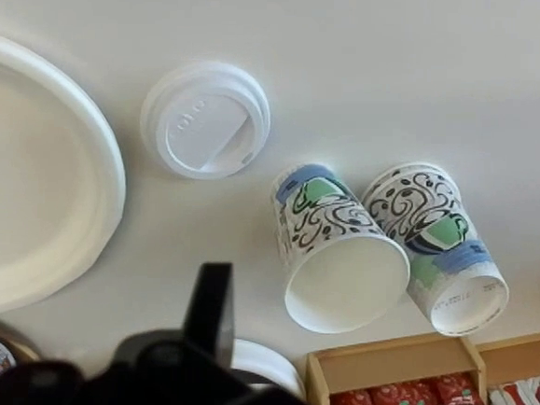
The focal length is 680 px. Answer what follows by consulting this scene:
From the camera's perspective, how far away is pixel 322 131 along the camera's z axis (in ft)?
1.69

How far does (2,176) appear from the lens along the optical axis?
48.1cm

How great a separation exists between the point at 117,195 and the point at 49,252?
3.07 inches

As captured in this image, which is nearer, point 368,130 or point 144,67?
point 144,67

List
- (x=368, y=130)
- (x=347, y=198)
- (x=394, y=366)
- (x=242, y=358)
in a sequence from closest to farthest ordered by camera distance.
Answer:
1. (x=347, y=198)
2. (x=368, y=130)
3. (x=242, y=358)
4. (x=394, y=366)

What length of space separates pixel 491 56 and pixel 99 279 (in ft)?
1.15

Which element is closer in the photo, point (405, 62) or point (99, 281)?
point (405, 62)

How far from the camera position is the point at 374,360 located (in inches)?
26.57

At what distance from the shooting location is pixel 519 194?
599 millimetres

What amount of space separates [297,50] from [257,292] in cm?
22.7

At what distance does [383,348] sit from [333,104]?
0.955ft

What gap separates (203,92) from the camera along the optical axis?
1.505ft

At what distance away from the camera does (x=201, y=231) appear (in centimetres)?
54.8

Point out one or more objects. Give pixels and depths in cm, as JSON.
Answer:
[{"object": "mouth-down cup", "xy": [431, 224], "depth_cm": 50.3}]

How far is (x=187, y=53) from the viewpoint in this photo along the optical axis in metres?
0.46

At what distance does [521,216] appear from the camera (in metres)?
0.61

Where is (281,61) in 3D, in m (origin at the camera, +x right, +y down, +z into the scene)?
(0.008, -0.098, 0.475)

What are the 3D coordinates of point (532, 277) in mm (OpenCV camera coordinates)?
(260, 74, 671)
